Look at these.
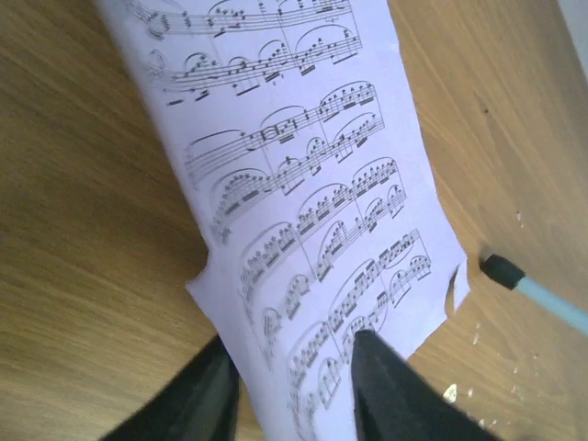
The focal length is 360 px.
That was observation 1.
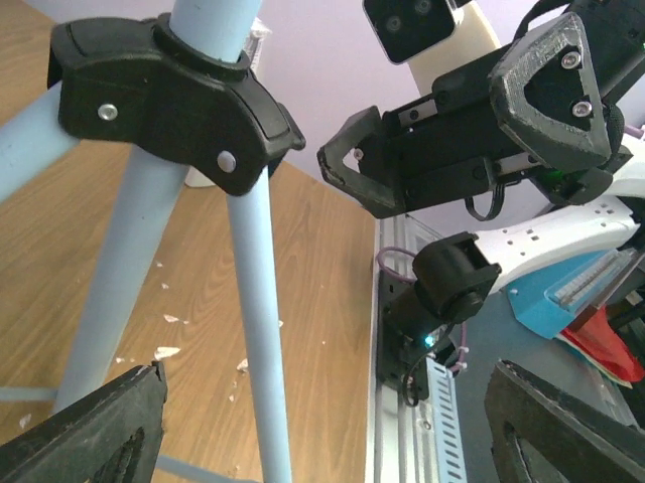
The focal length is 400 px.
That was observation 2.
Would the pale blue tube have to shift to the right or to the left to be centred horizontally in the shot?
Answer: right
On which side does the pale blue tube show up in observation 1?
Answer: right
